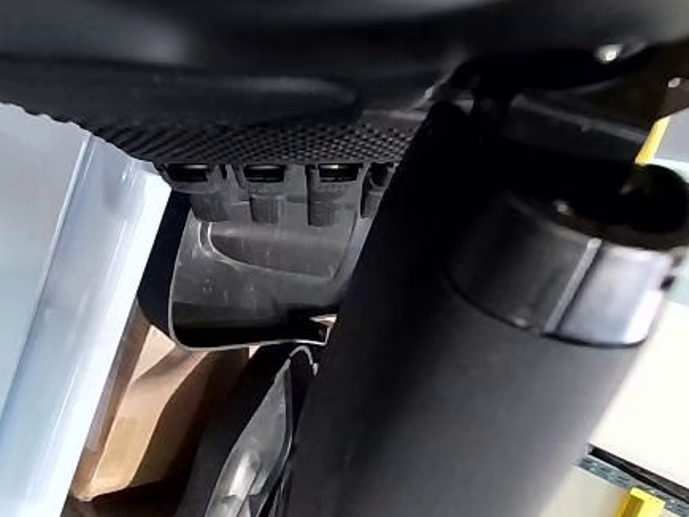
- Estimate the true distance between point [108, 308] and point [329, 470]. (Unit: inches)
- ~5.3 in
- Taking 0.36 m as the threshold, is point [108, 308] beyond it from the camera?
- no
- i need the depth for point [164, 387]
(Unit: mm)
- ~319 mm
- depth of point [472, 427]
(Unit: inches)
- ~2.5 in
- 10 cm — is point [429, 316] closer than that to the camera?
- yes
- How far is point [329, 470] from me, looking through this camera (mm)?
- ~75 mm
